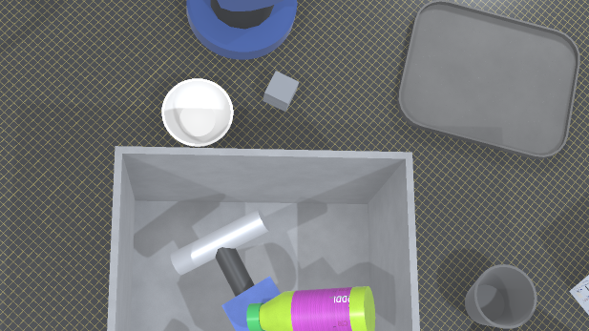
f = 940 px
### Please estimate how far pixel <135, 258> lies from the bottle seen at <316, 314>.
about 28.1 cm

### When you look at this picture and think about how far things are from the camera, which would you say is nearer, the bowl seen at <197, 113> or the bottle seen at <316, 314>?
the bottle

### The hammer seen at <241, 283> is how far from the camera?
about 101.8 cm

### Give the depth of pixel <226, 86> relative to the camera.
about 118.7 cm

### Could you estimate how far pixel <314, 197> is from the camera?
about 112.7 cm

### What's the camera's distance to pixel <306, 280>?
about 113.2 cm

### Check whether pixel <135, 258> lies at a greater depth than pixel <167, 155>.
yes

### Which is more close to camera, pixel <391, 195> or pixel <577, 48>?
pixel <391, 195>

